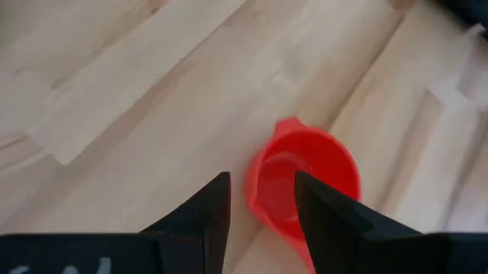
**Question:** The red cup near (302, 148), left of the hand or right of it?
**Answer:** Right

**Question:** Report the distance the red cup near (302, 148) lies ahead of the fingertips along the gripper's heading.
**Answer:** 79 mm

